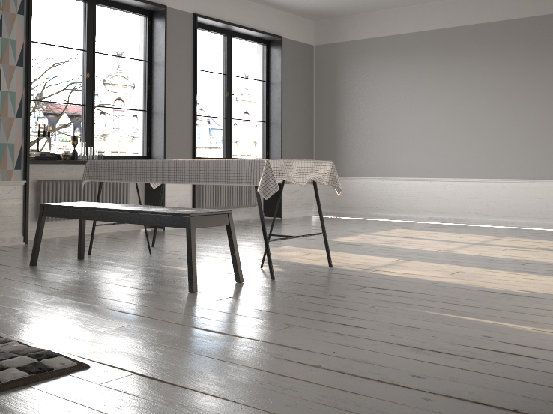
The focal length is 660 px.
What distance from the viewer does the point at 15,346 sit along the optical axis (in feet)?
8.57

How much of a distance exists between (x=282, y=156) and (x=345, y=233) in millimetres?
2444

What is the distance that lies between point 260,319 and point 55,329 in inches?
37.4

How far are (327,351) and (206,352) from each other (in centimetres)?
48

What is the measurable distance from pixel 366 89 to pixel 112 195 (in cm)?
418

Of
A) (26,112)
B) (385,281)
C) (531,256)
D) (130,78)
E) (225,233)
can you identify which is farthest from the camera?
(130,78)

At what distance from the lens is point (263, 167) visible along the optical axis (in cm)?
433

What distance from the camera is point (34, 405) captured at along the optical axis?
6.81 feet

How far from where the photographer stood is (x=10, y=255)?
5429 millimetres

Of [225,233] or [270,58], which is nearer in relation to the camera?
[225,233]

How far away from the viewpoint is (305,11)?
371 inches

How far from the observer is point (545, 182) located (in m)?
8.21

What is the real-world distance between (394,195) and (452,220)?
2.94 ft

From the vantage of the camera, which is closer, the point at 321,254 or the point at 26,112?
the point at 321,254

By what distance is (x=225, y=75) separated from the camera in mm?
8783

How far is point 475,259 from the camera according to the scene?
546 cm

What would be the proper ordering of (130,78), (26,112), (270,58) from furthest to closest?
(130,78), (270,58), (26,112)

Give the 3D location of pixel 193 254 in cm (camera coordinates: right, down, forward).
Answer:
(-49, 28, 394)

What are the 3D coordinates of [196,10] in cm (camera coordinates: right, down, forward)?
(-99, -243, 798)

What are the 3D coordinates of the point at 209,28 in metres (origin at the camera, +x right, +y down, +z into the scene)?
(-0.88, -2.34, 8.47)

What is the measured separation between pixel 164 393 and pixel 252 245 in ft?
13.5

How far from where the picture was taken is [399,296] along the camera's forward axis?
3865 millimetres

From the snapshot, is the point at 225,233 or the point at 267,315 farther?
the point at 225,233
